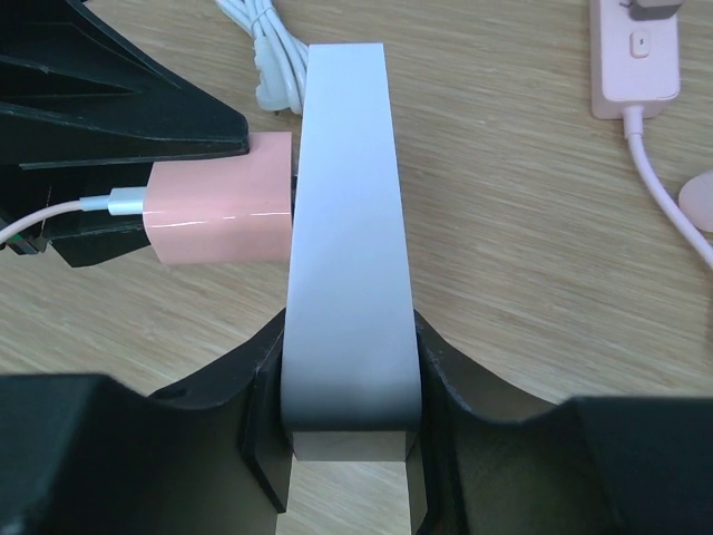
> If the pink adapter plug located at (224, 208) is to end up where the switch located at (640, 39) is now, must it go right or left in the camera view?
right
> Sweeping your eyes across from the right edge, would the switch be seen after or before the midpoint?
before
> Swinging the camera left or right would put the pink adapter plug closer to the centre of view. Which is it?
left
> If the true camera distance of the switch were mistakenly recorded as the distance of the pink adapter plug, would the recorded value for the pink adapter plug be too high or too low?
too high
> If the true camera distance of the switch were mistakenly recorded as the distance of the pink adapter plug, would the recorded value for the pink adapter plug be too low or too high?
too high
